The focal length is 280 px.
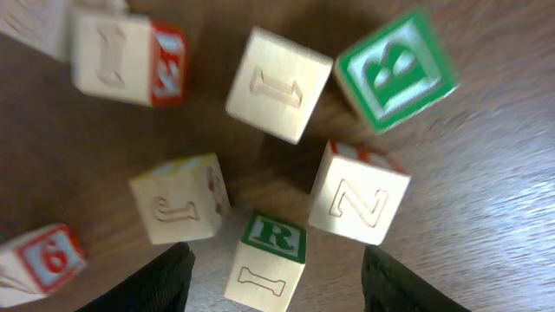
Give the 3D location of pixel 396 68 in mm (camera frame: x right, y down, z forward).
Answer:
(40, -29, 92)

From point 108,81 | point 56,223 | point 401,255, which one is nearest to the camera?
point 108,81

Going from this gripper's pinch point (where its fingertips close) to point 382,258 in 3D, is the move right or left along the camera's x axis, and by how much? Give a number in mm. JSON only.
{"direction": "right", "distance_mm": 31}

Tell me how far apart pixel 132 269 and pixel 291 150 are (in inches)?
4.77

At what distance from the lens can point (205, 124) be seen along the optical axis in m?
0.139

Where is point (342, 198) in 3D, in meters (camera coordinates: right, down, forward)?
(0.025, 0.017, 0.106)

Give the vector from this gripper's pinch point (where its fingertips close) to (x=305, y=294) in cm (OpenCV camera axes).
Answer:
(1.7, 4.2, 6.0)

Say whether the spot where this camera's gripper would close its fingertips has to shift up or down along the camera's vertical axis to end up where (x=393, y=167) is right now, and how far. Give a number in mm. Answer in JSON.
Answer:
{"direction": "up", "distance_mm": 30}

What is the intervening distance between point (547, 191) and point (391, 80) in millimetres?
97

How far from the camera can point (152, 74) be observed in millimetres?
107

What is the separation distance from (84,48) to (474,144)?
0.165 meters

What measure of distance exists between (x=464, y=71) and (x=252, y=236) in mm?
114

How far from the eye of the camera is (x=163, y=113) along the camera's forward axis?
0.460 ft

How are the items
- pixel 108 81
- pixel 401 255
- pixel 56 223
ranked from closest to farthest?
pixel 108 81, pixel 401 255, pixel 56 223

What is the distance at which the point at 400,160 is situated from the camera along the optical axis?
130mm

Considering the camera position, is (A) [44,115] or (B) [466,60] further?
(A) [44,115]

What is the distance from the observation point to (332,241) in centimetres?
14.4

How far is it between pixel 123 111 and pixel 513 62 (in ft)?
0.584

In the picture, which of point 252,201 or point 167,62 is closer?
point 167,62

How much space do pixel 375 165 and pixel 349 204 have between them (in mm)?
18

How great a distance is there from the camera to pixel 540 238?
12.9cm

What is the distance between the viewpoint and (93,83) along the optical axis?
0.109m

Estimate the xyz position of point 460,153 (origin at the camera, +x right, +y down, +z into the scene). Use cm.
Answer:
(8.4, -0.1, 12.5)

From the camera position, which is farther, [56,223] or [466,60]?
[56,223]

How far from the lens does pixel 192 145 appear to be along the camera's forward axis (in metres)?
0.142

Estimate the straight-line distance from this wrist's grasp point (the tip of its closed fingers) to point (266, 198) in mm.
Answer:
51

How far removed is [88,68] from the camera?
0.352 feet
